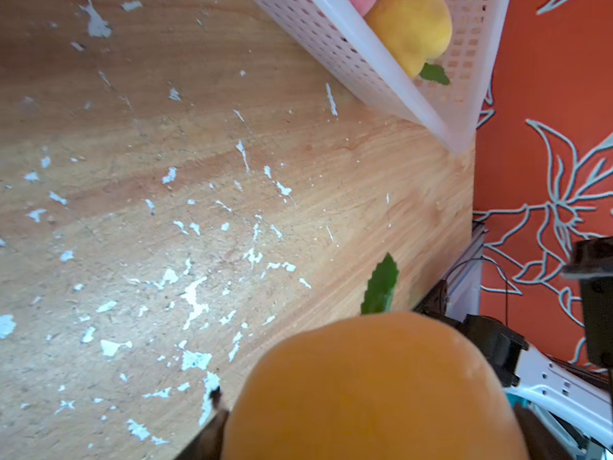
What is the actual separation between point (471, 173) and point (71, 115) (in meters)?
0.57

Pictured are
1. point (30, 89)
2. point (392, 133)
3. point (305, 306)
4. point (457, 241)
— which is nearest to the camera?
point (30, 89)

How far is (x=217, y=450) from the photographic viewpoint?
9.3 centimetres

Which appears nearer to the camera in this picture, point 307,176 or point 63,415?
point 63,415

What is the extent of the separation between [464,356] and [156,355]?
0.21 meters

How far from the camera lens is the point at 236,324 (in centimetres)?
27.8

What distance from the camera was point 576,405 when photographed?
1.321 ft

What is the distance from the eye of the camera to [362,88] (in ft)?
0.92

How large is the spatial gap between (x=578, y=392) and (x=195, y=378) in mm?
481

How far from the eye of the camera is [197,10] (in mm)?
217

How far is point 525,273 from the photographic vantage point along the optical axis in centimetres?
66.9

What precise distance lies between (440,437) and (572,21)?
68.0 cm

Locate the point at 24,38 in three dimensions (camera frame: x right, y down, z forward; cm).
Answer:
(-12.0, -7.7, 17.1)

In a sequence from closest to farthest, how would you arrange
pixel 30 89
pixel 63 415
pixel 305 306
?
pixel 30 89, pixel 63 415, pixel 305 306

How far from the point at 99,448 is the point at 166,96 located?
19.7 centimetres

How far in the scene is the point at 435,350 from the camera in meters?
0.07

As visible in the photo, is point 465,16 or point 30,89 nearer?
point 30,89

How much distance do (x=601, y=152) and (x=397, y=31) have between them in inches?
19.80

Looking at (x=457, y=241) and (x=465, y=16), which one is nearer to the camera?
(x=465, y=16)

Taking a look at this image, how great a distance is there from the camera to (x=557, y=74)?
0.52 meters

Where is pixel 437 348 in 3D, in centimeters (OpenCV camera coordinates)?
(3.0, 2.5, 7.3)

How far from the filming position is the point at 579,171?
542 millimetres

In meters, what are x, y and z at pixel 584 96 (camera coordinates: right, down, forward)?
(0.461, -0.208, 0.506)
